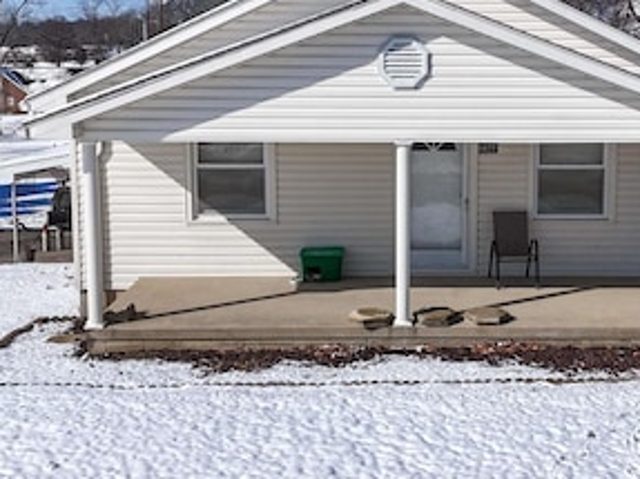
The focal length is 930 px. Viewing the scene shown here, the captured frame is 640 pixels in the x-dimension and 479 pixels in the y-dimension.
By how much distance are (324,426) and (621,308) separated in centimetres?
421

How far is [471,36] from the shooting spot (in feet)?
31.5

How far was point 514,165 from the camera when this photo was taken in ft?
38.7

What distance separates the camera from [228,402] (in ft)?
29.3

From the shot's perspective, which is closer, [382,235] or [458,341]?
[458,341]

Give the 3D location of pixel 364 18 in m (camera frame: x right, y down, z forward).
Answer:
(0.47, -2.31, 9.59)

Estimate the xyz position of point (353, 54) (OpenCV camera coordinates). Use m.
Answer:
(0.36, -1.95, 9.70)

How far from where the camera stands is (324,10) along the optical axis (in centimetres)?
1137

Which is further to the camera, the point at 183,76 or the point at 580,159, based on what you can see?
the point at 580,159

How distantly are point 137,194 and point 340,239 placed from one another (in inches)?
105

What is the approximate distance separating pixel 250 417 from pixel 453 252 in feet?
15.0

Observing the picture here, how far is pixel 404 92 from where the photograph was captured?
971 centimetres

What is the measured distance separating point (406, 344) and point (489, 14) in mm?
4200

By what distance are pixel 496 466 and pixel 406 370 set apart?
2.31 m

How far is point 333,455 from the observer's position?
7680 mm

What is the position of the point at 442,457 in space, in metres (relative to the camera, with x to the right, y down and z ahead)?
(1.00, 1.76, 7.54)

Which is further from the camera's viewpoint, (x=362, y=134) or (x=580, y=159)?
(x=580, y=159)

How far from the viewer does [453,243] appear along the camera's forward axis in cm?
1215

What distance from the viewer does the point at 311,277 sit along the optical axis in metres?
12.0

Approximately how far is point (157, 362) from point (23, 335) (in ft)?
7.19

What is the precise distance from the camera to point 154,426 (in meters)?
8.43
